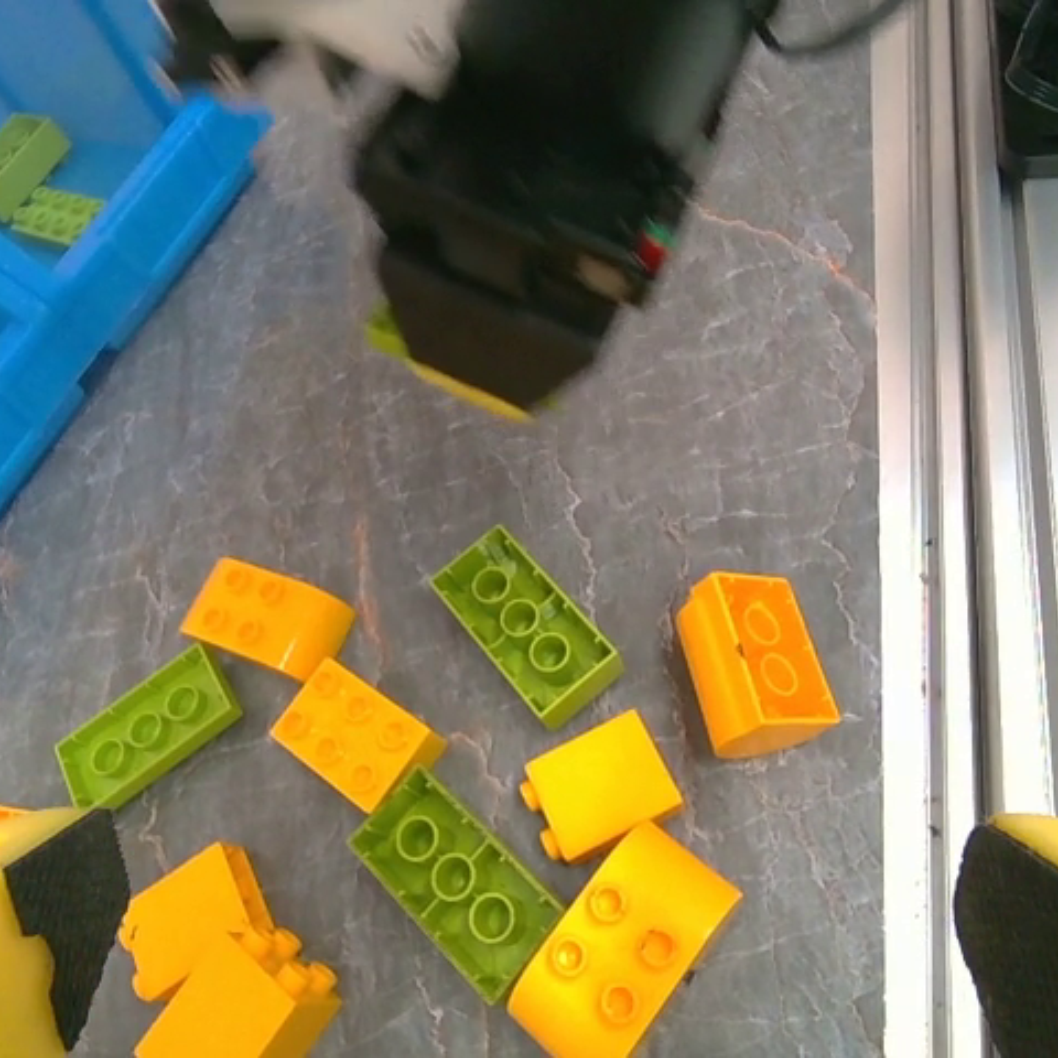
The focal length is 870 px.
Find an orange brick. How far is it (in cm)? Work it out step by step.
Pixel: (272, 618)
Edge pixels: (252, 661), (285, 576)
Size in the image = √((285 - 252)² + (661 - 576)²) = 91 px
True size ≈ 3.2 cm
Depth = focal length · true size / size in the image = 870 · 3.2 / 91 = 30.6 cm
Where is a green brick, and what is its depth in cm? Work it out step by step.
Pixel: (463, 887)
Edge pixels: (418, 922), (499, 844)
Size in the image = √((499 - 418)² + (922 - 844)²) = 112 px
True size ≈ 3.1 cm
Depth = focal length · true size / size in the image = 870 · 3.1 / 112 = 24.1 cm
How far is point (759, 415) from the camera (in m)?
0.320
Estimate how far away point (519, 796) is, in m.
0.277
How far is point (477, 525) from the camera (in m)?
0.328
